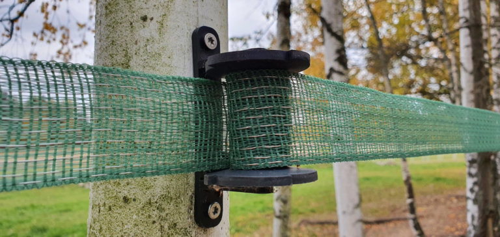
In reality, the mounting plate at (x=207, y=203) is 13 mm wide.
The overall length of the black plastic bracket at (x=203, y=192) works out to 91 mm.
